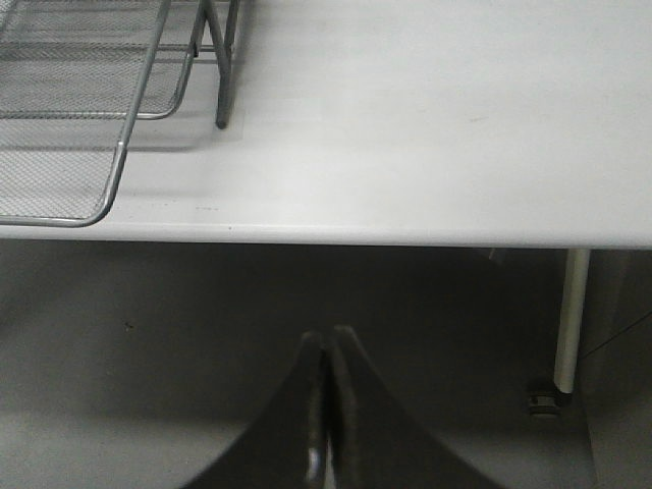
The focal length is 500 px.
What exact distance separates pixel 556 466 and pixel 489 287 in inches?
14.87

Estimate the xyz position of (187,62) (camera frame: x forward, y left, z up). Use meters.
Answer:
(0.435, 0.116, 0.146)

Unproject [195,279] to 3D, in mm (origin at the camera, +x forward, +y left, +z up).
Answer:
(1216, 309, -114)

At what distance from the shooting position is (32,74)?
1.728ft

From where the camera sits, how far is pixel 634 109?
1.552ft

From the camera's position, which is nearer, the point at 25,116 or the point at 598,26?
the point at 25,116

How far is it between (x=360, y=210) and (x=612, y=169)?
0.224 meters

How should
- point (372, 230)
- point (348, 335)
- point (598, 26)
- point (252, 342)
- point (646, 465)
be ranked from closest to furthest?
point (348, 335) → point (372, 230) → point (598, 26) → point (646, 465) → point (252, 342)

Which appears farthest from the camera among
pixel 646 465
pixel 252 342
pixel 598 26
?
pixel 252 342

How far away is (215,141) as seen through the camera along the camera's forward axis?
1.576 feet

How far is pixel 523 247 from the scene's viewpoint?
1.395ft

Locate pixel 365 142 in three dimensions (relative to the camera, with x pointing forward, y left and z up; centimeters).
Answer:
(47.1, -4.0, 8.5)

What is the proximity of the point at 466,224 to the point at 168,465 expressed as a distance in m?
0.897

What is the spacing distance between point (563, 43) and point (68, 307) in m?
1.161

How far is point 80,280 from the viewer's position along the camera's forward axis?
4.068 ft

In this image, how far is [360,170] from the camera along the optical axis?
45.6 cm

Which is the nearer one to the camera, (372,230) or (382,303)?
(372,230)

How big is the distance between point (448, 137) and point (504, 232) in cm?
10.8

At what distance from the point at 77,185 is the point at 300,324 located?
75.3 centimetres

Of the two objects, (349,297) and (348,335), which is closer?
(348,335)

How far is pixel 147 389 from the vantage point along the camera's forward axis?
1.113 metres

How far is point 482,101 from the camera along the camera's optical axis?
1.598 ft

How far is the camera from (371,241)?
42.9 centimetres
